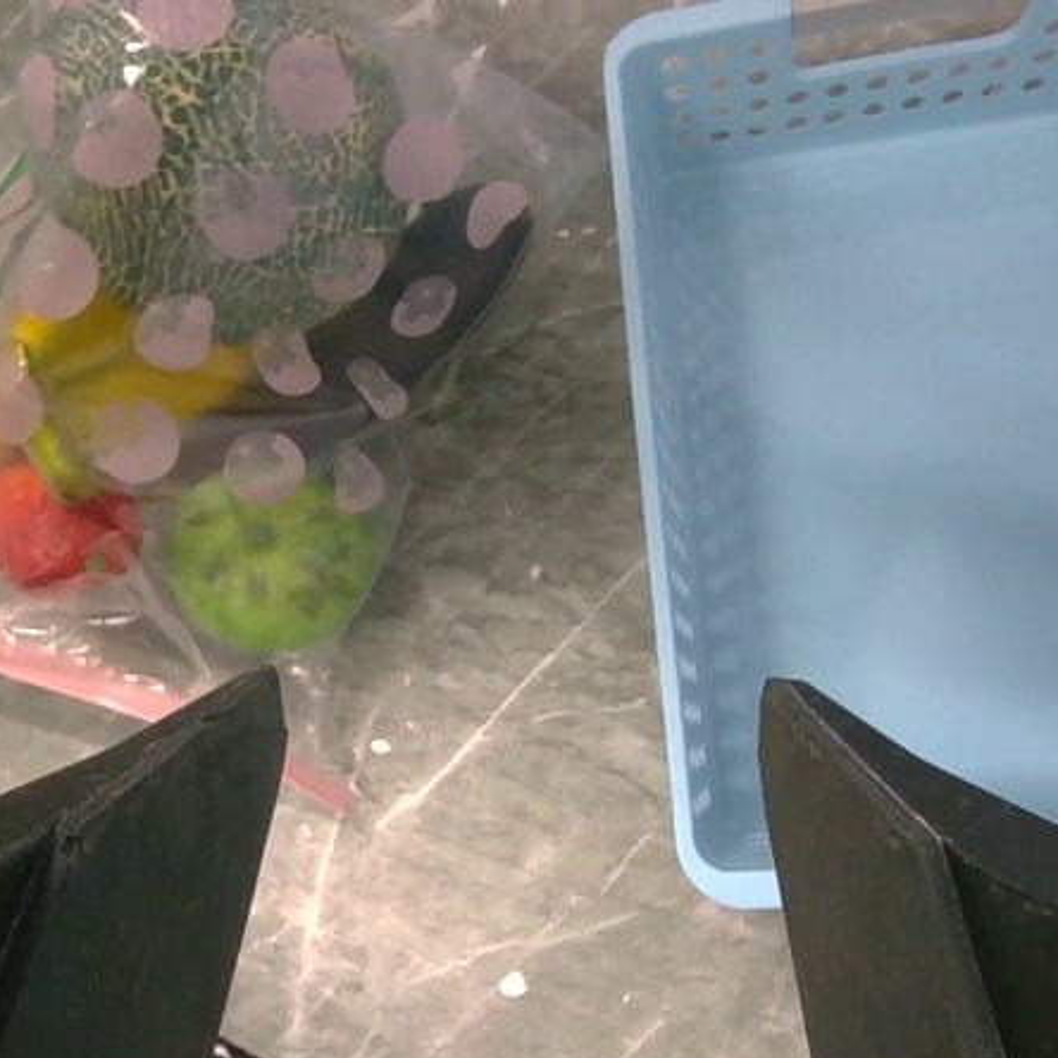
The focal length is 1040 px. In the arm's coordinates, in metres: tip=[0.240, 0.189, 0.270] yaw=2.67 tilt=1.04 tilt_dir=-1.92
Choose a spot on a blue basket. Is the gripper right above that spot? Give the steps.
Blue basket: pixel (1016, 513)
Going straight down, the gripper lands at: (662, 718)
Offset right in the picture ≈ 0.125 m
Offset up in the picture ≈ 0.077 m
Picture right, in the arm's axes = (cos(yaw), sin(yaw)) = (cos(2.67), sin(2.67)) = (-0.891, 0.454)
Picture up, in the arm's axes = (-sin(yaw), cos(yaw)) = (-0.454, -0.891)
Move = offset right · picture right + offset up · picture up = 0.125 · (-0.891, 0.454) + 0.077 · (-0.454, -0.891) = (-0.146, -0.012) m
New position = tip + move = (0.240, 0.189) + (-0.146, -0.012) = (0.094, 0.177) m
Length of the move = √((-0.146)² + (-0.012)²) = 0.146 m
Lined up (within 0.02 m)? 0.146 ≥ 0.02, so no
